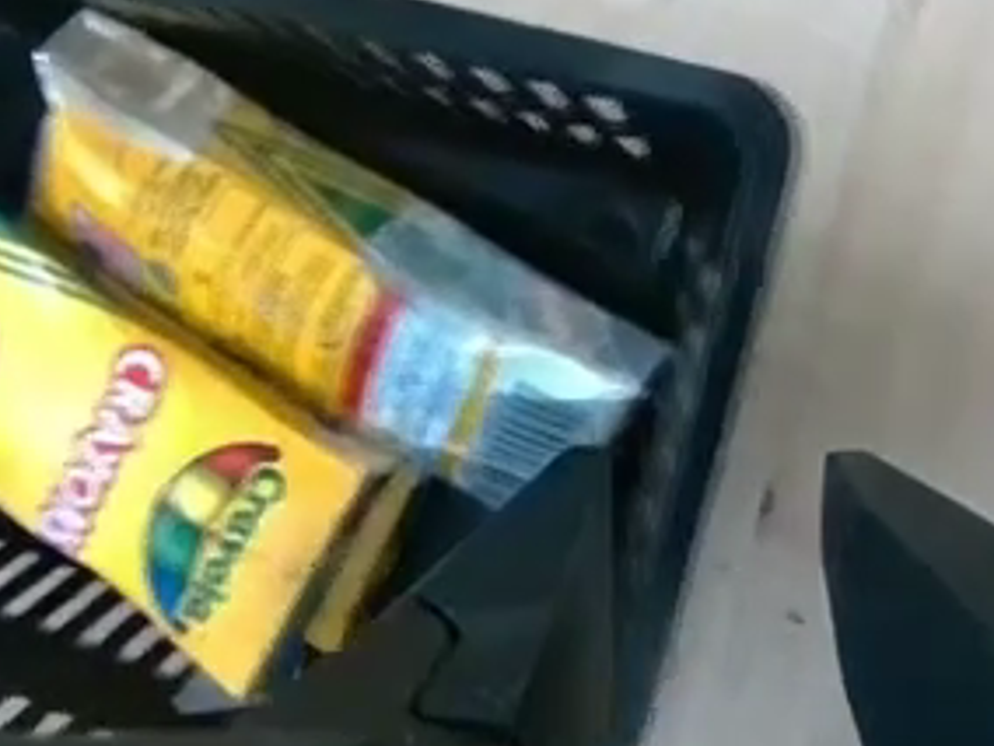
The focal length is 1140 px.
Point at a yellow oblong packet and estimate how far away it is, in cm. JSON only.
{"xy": [131, 446], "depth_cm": 15.2}
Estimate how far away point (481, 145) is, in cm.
16.3
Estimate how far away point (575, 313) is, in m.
0.148
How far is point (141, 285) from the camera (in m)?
0.160
